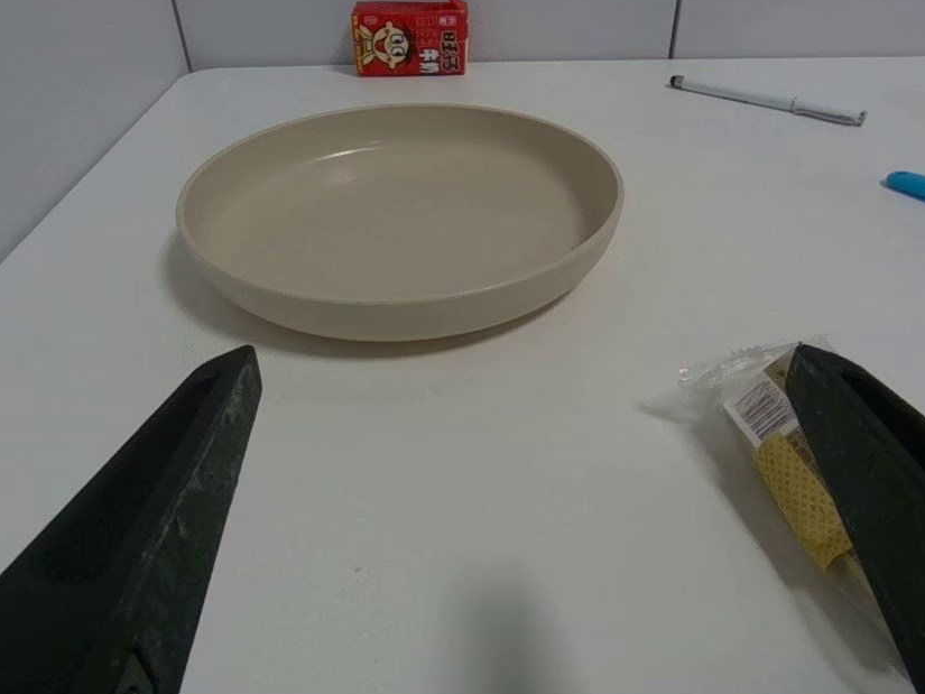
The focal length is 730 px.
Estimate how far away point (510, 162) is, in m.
0.42
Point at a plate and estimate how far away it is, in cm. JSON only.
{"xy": [401, 220], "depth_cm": 38.1}
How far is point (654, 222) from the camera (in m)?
0.38
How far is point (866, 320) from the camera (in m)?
0.31
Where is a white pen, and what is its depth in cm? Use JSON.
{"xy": [840, 117], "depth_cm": 47.7}
